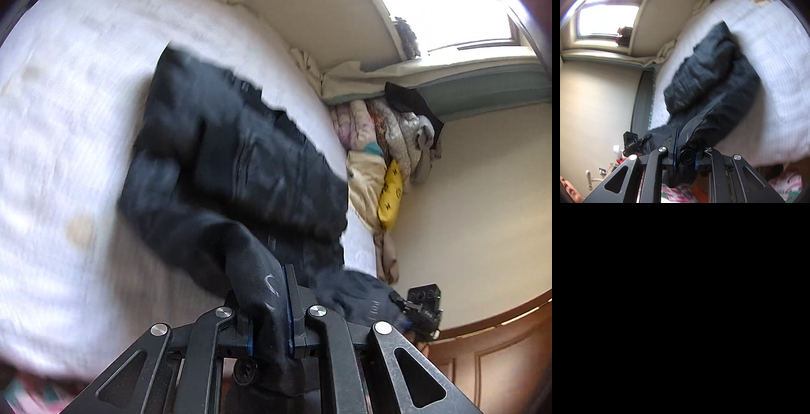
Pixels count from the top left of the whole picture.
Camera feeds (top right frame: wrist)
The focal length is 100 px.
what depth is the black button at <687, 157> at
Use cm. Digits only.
7.7
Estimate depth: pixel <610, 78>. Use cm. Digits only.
110.2
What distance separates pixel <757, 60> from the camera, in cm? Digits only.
18.3
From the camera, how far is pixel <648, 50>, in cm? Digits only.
107.7
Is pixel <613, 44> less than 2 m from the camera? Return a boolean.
True
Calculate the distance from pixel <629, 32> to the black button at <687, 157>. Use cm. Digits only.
139.4
